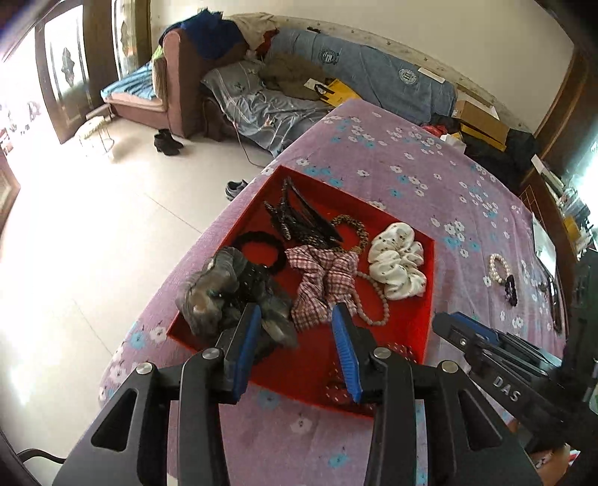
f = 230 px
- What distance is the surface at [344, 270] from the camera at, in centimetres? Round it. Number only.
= 23
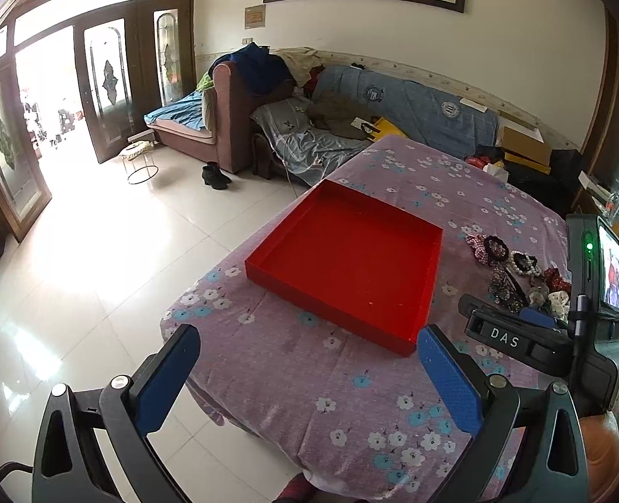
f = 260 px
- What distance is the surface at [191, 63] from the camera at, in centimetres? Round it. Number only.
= 256
